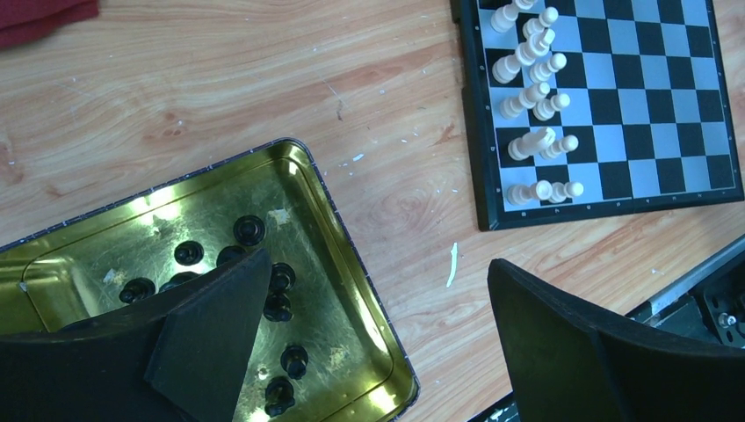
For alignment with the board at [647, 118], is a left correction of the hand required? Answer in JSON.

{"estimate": false}

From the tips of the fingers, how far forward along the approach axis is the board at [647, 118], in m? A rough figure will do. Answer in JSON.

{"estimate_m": 0.20}

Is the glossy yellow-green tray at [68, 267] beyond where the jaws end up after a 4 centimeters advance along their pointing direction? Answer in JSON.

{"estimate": false}

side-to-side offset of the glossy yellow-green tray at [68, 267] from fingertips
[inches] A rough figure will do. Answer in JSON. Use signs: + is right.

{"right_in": -7}

